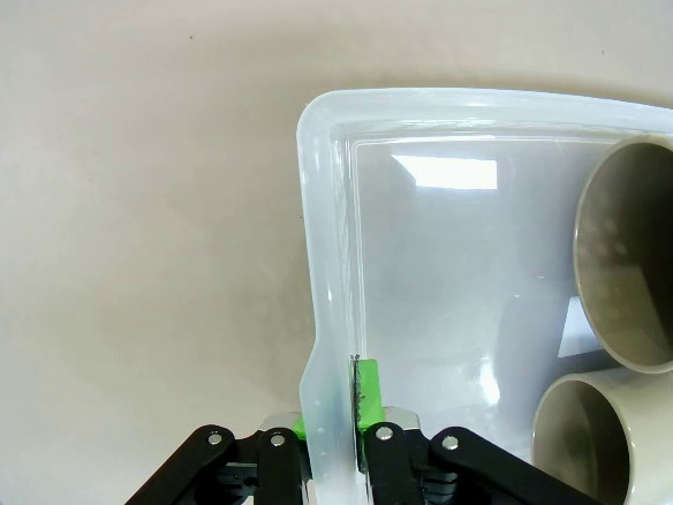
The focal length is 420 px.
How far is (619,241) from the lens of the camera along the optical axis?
0.153m

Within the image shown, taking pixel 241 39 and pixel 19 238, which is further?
pixel 19 238

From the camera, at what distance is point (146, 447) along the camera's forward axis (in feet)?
0.741

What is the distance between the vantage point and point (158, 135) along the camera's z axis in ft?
0.532

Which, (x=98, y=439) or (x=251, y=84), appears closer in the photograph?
(x=251, y=84)

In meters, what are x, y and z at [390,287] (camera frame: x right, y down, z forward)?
(0.022, 0.014, 0.169)

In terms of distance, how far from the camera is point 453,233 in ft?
0.530

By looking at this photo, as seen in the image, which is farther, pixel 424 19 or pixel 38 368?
pixel 38 368

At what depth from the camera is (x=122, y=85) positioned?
0.506ft

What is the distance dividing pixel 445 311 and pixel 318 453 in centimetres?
8.8

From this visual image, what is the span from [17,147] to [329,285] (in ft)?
0.576

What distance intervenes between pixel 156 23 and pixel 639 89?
8.60 inches

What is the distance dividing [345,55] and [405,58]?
0.024 metres

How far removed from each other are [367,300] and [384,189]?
4.6 cm

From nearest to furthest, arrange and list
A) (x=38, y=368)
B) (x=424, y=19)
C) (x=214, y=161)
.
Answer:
(x=424, y=19) → (x=214, y=161) → (x=38, y=368)

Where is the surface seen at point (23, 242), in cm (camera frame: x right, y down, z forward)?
(-16.7, -0.6, 17.9)

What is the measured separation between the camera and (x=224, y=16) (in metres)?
0.146

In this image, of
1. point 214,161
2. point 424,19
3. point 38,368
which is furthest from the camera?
point 38,368

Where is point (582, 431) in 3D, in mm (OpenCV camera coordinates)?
(122, 88, 168)

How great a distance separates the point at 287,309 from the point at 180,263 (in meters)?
0.054

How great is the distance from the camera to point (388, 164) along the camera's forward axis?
0.506ft

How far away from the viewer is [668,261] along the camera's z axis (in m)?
0.154

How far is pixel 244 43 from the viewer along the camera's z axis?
150mm
